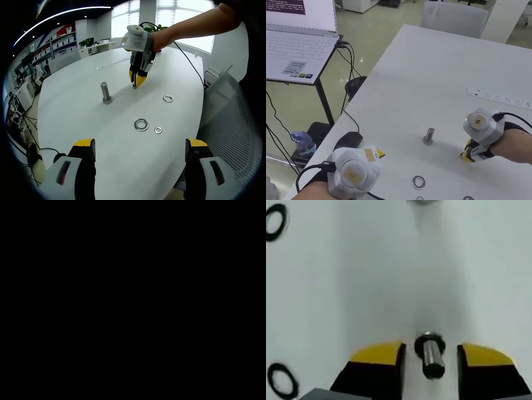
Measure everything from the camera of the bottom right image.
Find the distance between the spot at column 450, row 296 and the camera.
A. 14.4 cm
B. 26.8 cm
A.

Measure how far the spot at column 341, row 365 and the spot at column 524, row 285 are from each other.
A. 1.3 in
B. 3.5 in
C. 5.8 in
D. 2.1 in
C.

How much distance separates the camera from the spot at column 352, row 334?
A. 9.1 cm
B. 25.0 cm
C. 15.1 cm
C.

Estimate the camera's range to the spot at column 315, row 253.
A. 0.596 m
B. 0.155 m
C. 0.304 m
B.

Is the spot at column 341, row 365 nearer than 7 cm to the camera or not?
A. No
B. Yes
A.

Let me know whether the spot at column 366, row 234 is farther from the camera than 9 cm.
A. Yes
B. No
A.

